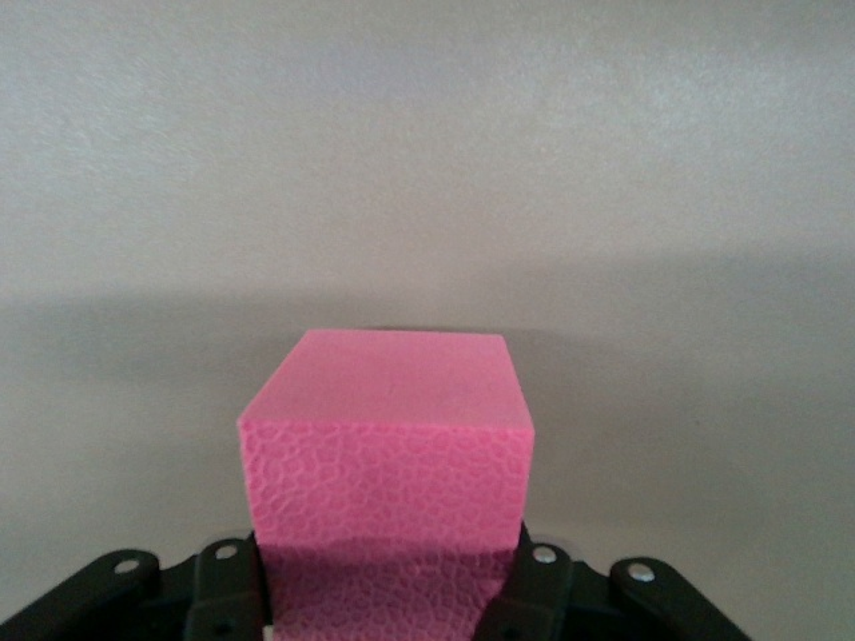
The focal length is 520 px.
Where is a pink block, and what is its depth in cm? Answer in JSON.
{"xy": [388, 441], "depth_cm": 10.4}
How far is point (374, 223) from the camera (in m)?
0.171
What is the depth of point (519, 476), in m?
0.107
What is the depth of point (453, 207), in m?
0.170
